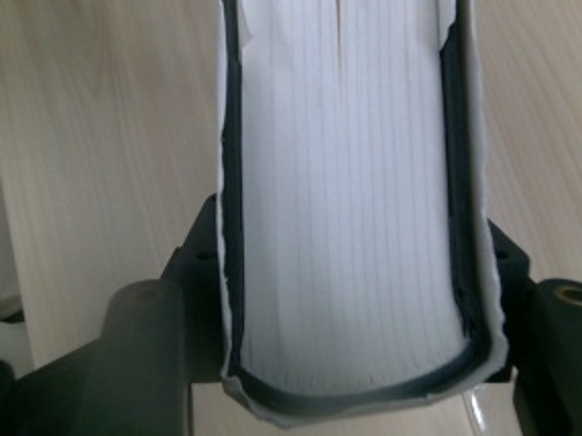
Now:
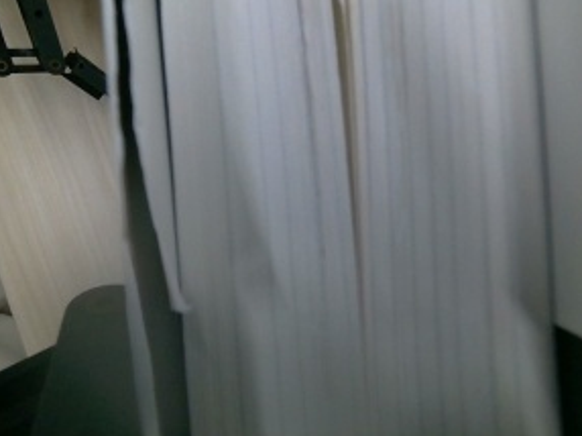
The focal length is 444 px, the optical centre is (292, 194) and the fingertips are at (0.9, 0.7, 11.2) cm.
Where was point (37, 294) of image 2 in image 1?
[52, 289]
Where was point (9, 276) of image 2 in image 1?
[25, 266]
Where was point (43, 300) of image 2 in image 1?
[57, 296]
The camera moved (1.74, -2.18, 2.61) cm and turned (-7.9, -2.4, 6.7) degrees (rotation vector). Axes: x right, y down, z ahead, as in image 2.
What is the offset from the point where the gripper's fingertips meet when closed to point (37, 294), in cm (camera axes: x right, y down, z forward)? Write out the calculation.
Same point in image 1: (52, 289)
Lens distortion: small
With the camera's turn undone = (52, 289) rotated by (7.9, 2.4, -6.7) degrees = (89, 250)
Disparity in x = 89 - 37 = 52 px
Pixels from centre = 89 - 292 = -203 px
Depth = (focal length · move right - pixels from centre · move ahead) / disparity = (444 · 1.74 - (-203) · 2.61) / 52 = (772.56 - (-529.83)) / 52 = 1302.39 / 52 = 25.0 cm
Right of the camera ≈ -14.5 cm
Down from the camera ≈ 5.7 cm
Offset = (right, down, depth) - fingertips = (-14.5, 5.7, 25.0) - (0.9, 0.7, 11.2) = (-15.4, 5.0, 13.8) cm
Between the fingers? no
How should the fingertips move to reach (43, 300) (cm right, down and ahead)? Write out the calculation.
Same point in image 1: (57, 296)
Lens distortion: small
With the camera's turn undone = (57, 296) rotated by (7.9, 2.4, -6.7) degrees = (95, 256)
Disparity in x = 95 - 43 = 52 px
Pixels from centre = 95 - 292 = -197 px
Depth = (focal length · move right - pixels from centre · move ahead) / disparity = (444 · 1.74 - (-197) · 2.61) / 52 = (772.56 - (-514.17)) / 52 = 1286.73 / 52 = 24.7 cm
Right of the camera = (x - centre x) · depth / focal length = (43 - 292) · 24.7 / 444 = -13.9 cm
Down from the camera = (y - centre y) · depth / focal length = (300 - 194) · 24.7 / 444 = 5.9 cm
Offset = (right, down, depth) - fingertips = (-13.9, 5.9, 24.7) - (0.9, 0.7, 11.2) = (-14.8, 5.2, 13.5) cm
Between the fingers? no
